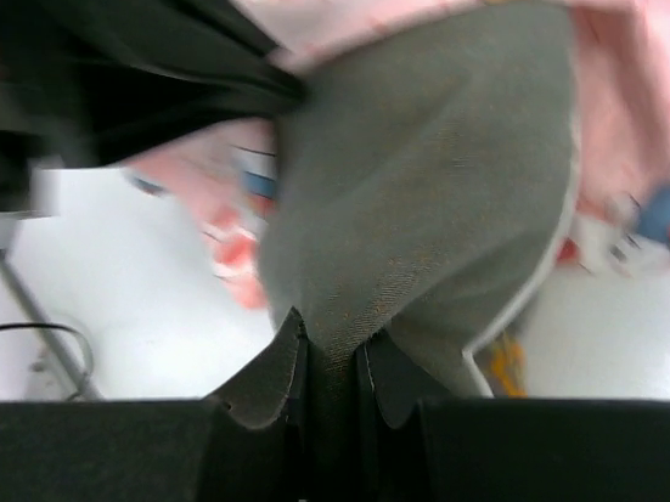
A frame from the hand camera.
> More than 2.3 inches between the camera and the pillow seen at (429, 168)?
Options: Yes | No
Yes
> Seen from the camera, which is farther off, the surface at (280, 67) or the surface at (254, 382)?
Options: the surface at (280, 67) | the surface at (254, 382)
the surface at (280, 67)
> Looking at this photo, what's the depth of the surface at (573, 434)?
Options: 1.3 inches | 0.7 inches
1.3 inches
